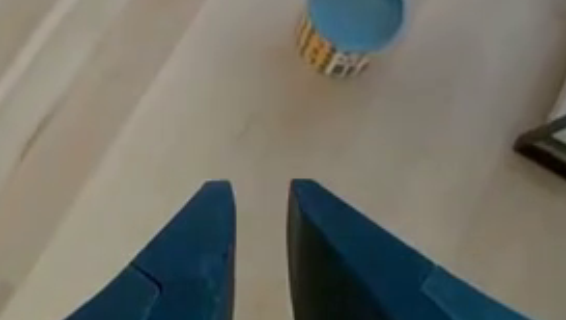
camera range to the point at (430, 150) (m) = 0.49
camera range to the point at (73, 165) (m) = 0.46
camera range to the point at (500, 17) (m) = 0.51
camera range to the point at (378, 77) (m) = 0.49
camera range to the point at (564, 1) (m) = 0.52
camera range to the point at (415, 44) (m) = 0.50
